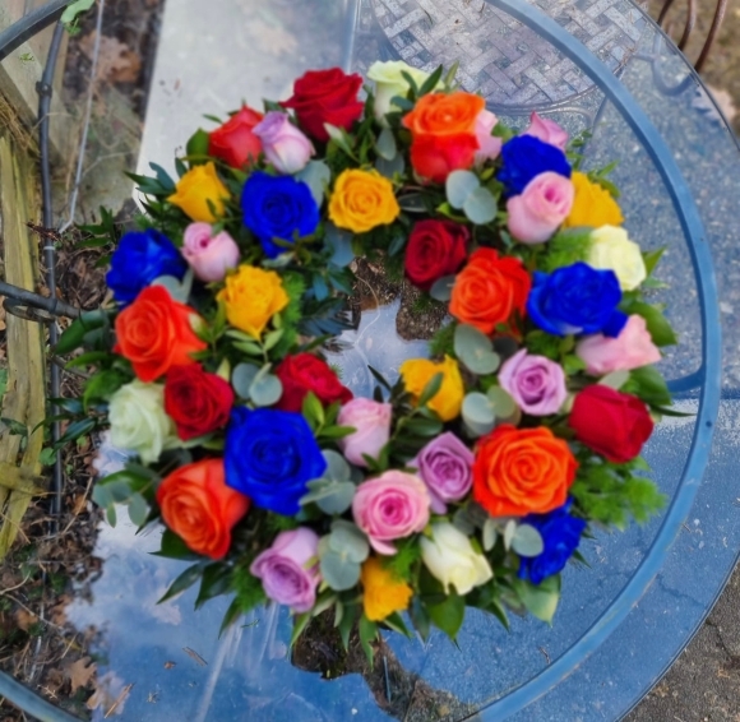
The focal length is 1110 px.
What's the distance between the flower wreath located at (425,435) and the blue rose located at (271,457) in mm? Roughly 111 millimetres.
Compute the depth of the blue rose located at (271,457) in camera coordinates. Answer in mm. Roughly 666 millimetres.
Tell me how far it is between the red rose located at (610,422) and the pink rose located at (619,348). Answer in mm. Roughly 57 millimetres.
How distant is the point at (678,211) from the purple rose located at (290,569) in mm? Roughly 455 millimetres.
